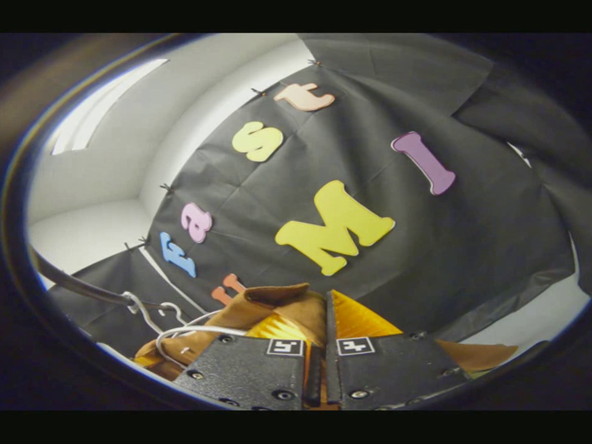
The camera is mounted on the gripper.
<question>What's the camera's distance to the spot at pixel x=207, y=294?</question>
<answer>125.8 centimeters.</answer>
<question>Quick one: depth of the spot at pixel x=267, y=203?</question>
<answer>85.0 centimeters.</answer>
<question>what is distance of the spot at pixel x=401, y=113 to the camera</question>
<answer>53.9 centimeters.</answer>
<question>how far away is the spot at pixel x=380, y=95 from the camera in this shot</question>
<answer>54.7 centimeters.</answer>
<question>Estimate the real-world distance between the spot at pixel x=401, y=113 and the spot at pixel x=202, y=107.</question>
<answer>165.3 centimeters.</answer>
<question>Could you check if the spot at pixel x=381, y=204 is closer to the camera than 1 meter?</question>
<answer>Yes.</answer>
